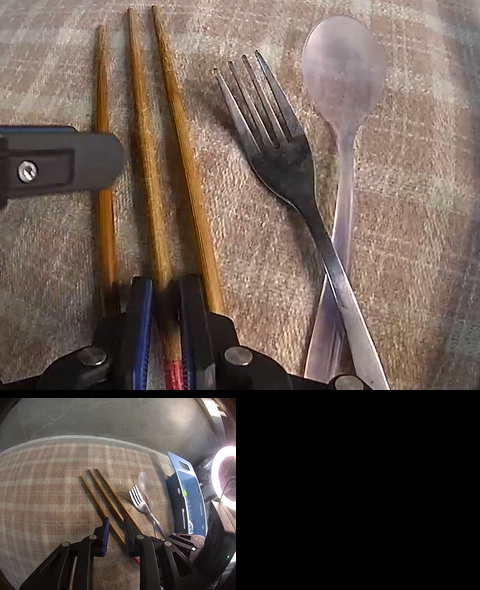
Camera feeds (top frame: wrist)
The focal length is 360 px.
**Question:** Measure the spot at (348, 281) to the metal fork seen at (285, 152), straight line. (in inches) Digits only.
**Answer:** 2.0

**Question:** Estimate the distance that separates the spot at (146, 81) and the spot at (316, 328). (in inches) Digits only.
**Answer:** 4.9

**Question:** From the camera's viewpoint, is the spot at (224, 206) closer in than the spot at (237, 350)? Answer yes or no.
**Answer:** no

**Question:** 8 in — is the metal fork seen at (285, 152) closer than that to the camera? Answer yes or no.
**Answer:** yes

